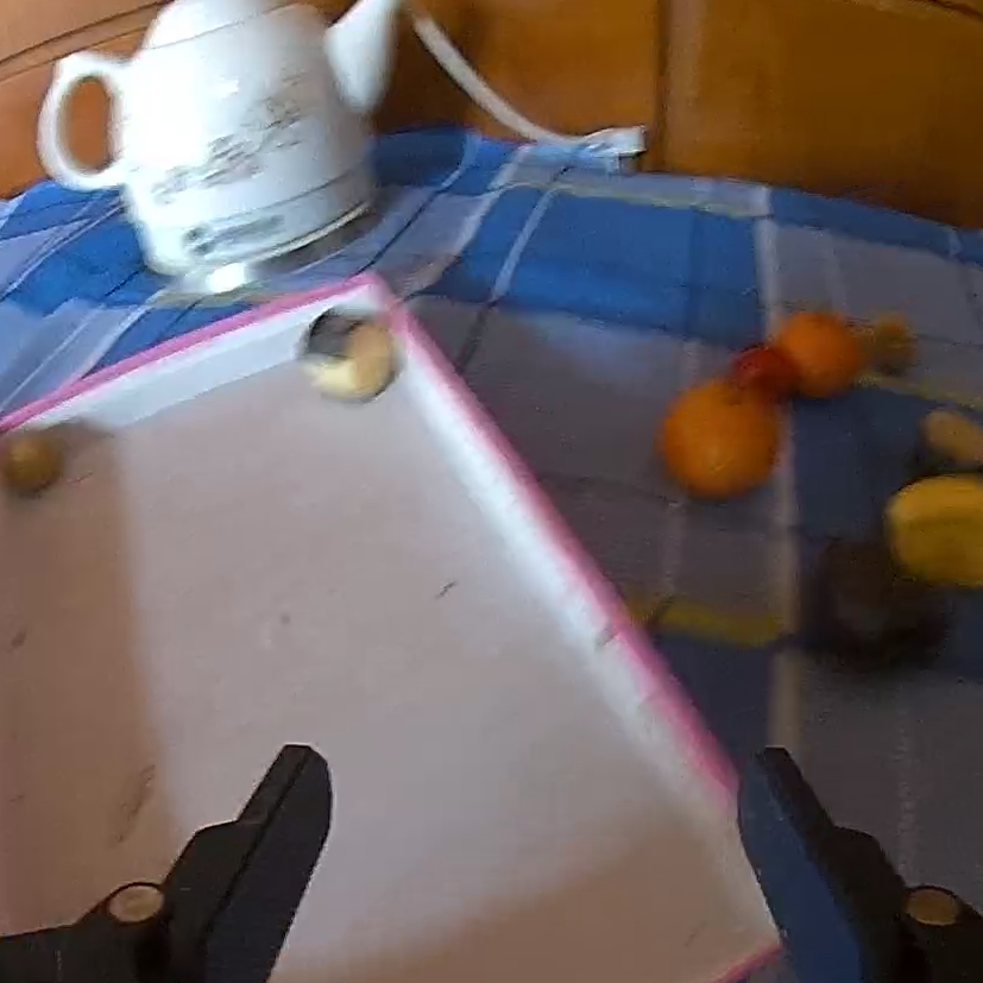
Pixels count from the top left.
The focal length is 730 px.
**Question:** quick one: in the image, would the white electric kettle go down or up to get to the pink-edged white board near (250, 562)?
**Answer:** Down.

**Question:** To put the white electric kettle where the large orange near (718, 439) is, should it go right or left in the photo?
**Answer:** Right.

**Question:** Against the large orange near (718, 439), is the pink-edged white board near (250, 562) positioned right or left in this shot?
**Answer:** Left.

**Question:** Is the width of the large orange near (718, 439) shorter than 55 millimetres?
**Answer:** Yes.

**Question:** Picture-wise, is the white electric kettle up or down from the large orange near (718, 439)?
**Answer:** Up.

